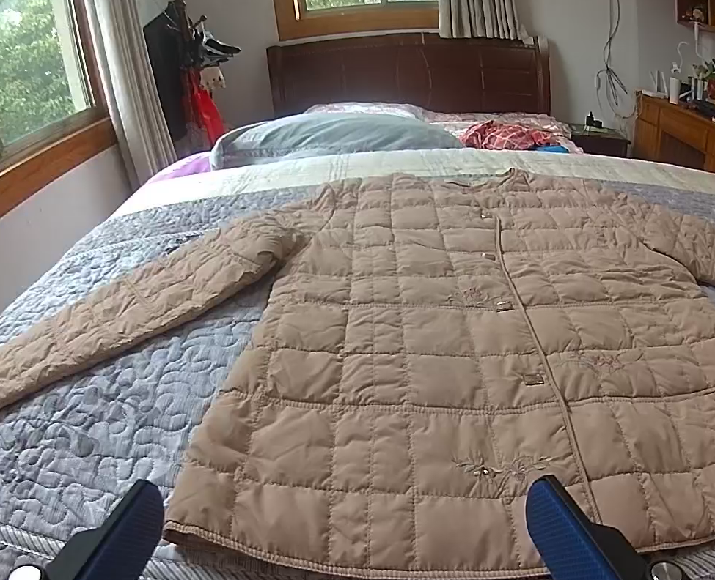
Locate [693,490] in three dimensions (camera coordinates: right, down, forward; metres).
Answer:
(0.220, 0.119, 0.209)

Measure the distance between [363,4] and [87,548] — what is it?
3.183 meters

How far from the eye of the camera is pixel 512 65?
2.507 meters

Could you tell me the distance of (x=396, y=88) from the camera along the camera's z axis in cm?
266.0

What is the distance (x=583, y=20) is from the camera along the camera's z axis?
7.732ft

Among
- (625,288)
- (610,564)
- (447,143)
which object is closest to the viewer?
(610,564)

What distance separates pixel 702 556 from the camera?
18.1cm

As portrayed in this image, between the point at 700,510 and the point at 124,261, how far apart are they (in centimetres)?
69.2

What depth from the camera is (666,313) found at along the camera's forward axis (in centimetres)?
35.5

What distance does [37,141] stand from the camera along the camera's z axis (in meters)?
1.413

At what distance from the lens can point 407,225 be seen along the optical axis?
21.29 inches

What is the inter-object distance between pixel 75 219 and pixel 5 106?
61.1 centimetres

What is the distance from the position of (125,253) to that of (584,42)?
3096mm

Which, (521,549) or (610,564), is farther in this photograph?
(521,549)

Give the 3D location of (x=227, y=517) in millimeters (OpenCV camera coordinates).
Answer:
(-74, 127, 223)

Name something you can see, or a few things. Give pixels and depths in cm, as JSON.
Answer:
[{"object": "dark headboard", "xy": [411, 73], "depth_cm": 260.8}, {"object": "coat stand", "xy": [188, 66], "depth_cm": 209.2}, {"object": "red checked garment", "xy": [507, 135], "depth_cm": 172.5}, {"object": "tan quilted coat", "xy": [463, 381], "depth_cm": 31.1}, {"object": "bed", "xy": [67, 439], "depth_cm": 30.6}, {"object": "grey pillow", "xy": [331, 135], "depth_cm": 117.9}]

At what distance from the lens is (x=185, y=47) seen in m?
2.055

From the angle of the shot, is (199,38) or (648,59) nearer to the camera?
(199,38)
